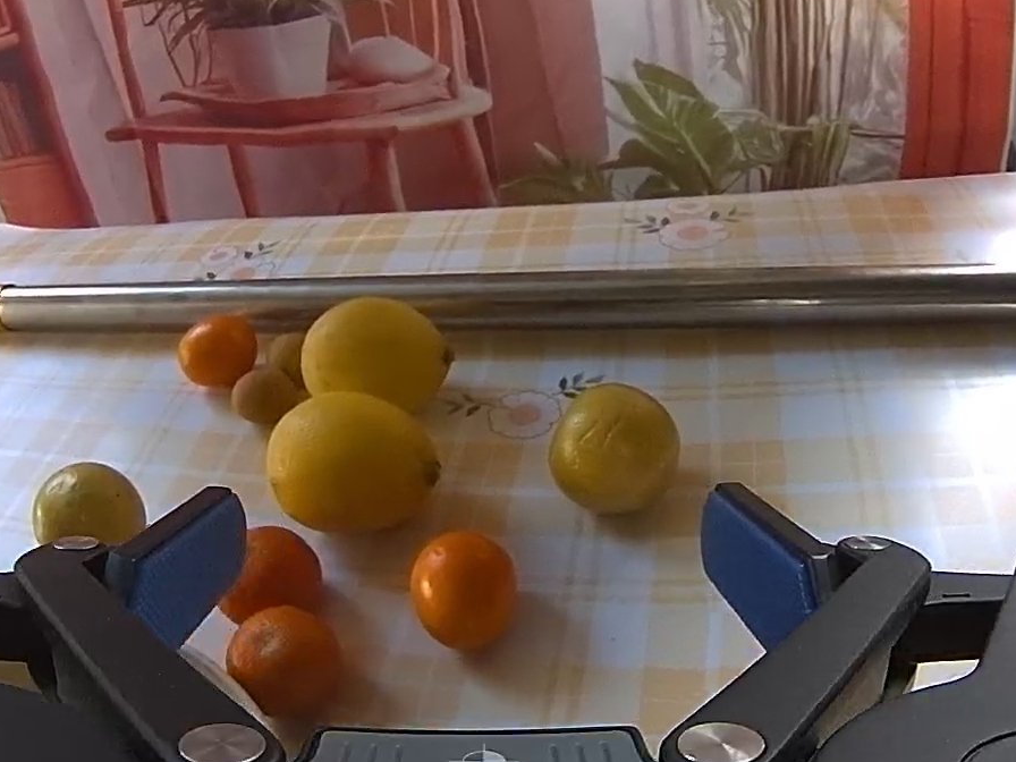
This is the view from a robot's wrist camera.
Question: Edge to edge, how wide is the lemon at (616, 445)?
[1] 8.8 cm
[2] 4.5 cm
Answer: [2]

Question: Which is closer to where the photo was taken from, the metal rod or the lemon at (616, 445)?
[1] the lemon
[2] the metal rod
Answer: [1]

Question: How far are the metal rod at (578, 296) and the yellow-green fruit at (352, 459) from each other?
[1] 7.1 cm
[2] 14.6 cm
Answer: [2]

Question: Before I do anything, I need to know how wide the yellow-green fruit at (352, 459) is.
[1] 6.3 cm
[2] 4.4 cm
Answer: [1]

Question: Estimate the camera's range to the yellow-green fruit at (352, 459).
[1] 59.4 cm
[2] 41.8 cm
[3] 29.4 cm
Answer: [3]

